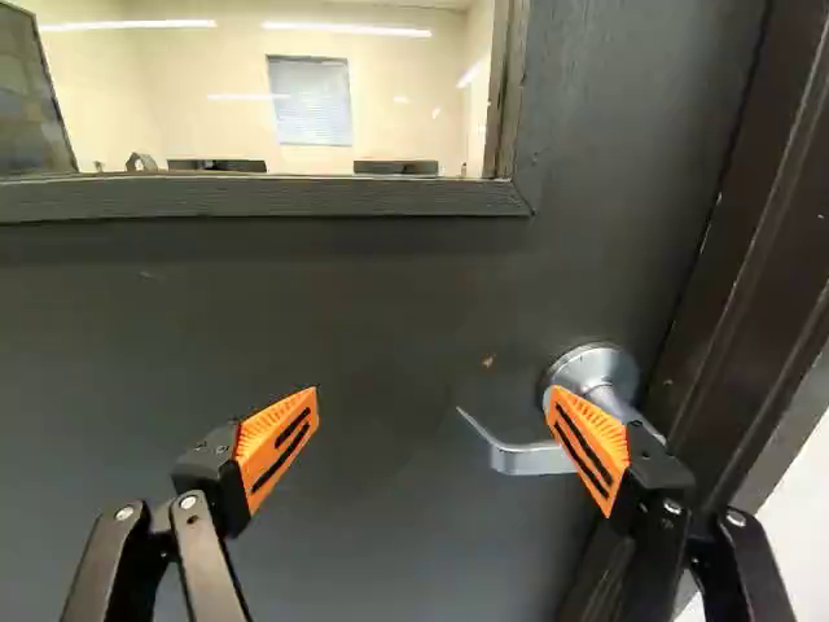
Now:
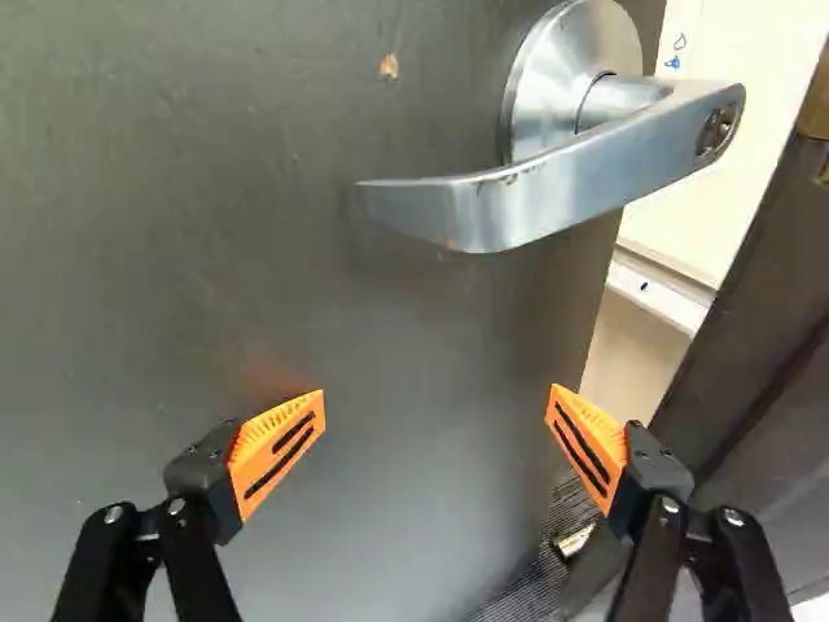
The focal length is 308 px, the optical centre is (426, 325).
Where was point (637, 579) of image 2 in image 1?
on the gripper
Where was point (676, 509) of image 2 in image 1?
on the gripper
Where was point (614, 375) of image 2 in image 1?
hidden
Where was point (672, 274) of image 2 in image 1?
hidden
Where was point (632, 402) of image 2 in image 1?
hidden
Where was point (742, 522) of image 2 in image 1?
on the gripper
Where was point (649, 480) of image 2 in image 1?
on the gripper
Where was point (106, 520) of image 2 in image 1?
on the gripper
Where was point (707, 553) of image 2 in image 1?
on the gripper
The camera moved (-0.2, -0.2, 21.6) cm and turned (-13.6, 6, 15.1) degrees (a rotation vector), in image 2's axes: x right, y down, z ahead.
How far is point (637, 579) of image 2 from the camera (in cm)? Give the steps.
Same point in image 1: it moves with the camera, so can't triangulate
Estimated depth ≈ 8.2 cm
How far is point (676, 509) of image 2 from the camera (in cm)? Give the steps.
Same point in image 1: it moves with the camera, so can't triangulate
Estimated depth ≈ 10.2 cm
